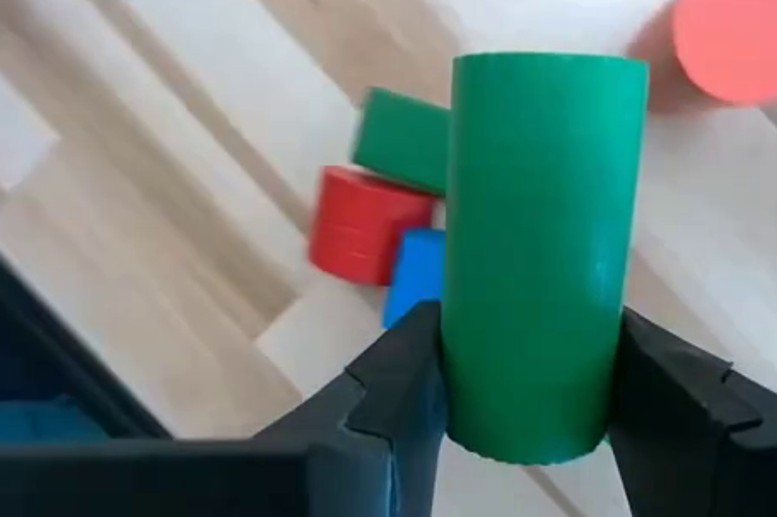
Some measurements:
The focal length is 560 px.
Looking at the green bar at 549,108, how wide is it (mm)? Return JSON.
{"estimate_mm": 28}
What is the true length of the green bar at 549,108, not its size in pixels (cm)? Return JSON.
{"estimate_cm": 6.2}
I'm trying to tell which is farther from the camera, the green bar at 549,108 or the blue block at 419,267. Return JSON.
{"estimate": "blue block"}
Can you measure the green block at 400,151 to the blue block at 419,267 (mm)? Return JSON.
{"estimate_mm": 36}
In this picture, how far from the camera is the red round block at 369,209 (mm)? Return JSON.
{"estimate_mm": 166}
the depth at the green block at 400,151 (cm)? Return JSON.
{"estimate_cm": 16.7}
